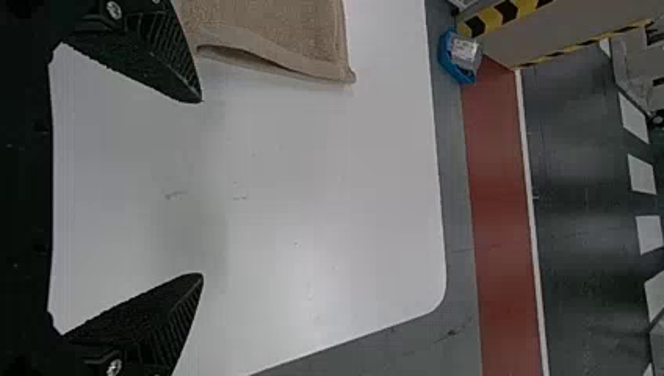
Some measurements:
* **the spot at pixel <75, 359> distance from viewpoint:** 100 mm
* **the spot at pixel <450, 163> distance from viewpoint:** 1935 mm
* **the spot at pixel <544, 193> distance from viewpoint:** 2812 mm
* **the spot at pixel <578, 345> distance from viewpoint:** 2918 mm
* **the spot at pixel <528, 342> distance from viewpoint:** 2327 mm
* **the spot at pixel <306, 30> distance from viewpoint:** 327 mm
